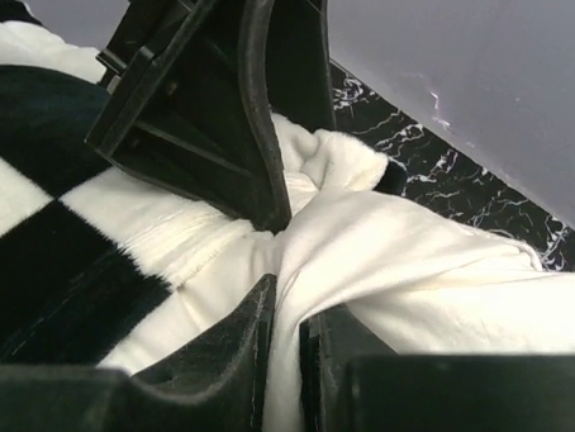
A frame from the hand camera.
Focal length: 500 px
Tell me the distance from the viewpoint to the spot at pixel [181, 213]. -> 7.6 inches
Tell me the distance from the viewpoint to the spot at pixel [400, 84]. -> 26.6 inches
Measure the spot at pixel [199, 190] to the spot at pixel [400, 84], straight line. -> 21.3 inches
